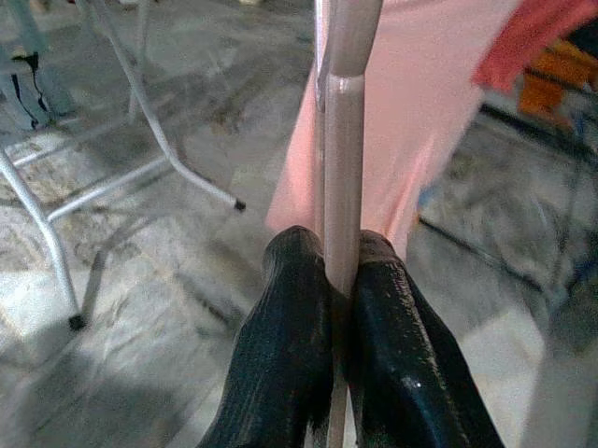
**Has the point at 412,321 got more than 9.9 cm of space between it and the camera? (yes/no)**
no

**Find the depth of the point at 24,150. Measure in cm. A rough figure will do.**
The depth is 117 cm.

**Give me the range from the camera to the point at 18,284. Measure in cm. A rough figure will do.**
The point at 18,284 sits about 90 cm away.

